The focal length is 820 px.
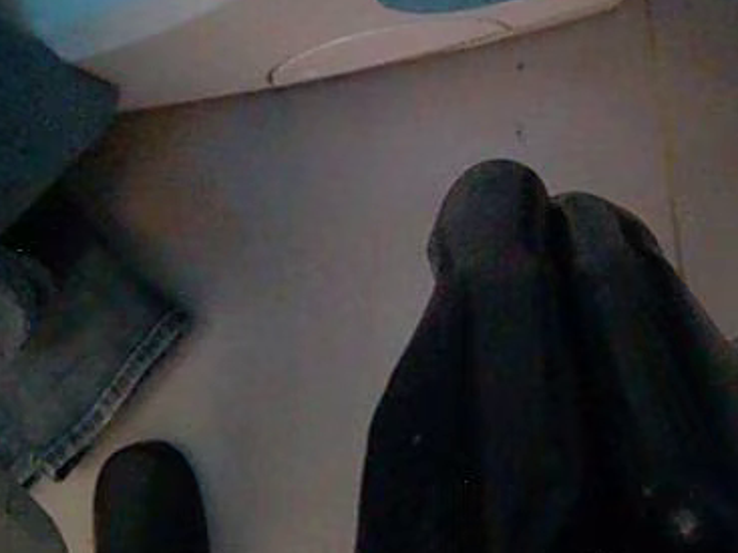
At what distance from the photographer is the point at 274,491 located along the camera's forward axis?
539 mm

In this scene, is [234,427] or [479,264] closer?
[479,264]

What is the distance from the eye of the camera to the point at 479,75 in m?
0.503

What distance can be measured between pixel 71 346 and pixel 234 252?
0.119m

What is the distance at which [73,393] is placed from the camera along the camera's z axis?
54.2 cm

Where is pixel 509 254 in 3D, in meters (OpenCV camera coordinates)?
(0.013, -0.002, 0.075)

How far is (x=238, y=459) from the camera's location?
21.46 inches

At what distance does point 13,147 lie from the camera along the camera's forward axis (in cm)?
32.5

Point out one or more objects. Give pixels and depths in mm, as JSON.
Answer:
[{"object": "tiled floor", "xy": [358, 214], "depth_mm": 526}]

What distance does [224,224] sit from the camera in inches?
21.51

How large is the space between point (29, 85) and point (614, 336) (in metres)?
0.304

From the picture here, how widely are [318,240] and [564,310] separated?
0.464 m

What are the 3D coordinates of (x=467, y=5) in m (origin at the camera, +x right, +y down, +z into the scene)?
(0.041, -0.112, 0.327)

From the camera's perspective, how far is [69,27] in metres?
0.309

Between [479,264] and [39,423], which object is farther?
[39,423]

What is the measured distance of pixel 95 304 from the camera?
1.785 ft

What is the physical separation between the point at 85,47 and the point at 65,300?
26.0 centimetres
